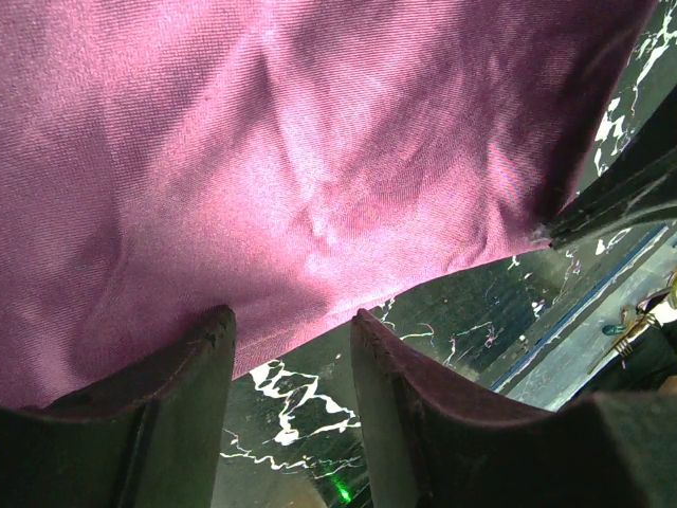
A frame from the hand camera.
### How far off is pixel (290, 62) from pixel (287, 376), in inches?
5.3 in

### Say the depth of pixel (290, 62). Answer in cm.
10.7 cm

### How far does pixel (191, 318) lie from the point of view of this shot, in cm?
13.3 cm

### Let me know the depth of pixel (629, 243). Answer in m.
0.409 m

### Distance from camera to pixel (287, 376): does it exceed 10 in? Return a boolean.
false

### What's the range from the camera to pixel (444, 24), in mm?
130 mm

